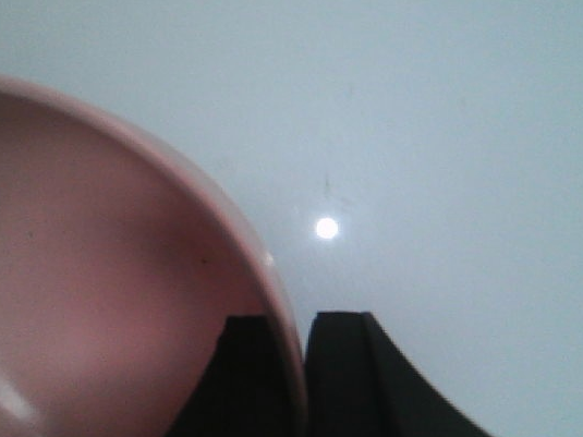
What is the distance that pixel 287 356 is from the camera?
10.3 centimetres

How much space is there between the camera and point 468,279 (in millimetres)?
337

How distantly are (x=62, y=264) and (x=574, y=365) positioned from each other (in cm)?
28.4

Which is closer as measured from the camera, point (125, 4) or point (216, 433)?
point (216, 433)

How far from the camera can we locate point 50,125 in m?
0.129

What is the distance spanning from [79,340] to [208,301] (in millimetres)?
42

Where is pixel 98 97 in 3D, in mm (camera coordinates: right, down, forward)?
(-145, -91, 402)

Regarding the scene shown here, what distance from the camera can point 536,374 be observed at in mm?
308

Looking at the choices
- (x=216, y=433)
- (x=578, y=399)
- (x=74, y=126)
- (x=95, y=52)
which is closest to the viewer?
(x=216, y=433)

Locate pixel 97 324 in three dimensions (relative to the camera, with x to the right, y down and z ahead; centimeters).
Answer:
(-5.9, 3.2, 16.4)

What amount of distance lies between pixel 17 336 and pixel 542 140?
1.203ft

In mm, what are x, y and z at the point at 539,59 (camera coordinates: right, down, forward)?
(203, -130, 441)

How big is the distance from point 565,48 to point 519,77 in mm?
58

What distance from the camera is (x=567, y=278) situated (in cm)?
34.0

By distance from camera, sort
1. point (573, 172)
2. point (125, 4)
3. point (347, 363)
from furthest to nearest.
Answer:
point (125, 4) > point (573, 172) > point (347, 363)

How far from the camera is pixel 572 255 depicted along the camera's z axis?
13.72 inches

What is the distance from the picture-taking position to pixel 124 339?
164 mm

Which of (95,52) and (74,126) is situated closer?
(74,126)

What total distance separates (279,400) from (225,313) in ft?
0.231

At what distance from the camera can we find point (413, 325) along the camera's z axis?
0.320 meters

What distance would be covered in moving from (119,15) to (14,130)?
364mm

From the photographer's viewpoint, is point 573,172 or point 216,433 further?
point 573,172

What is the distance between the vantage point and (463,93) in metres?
0.419
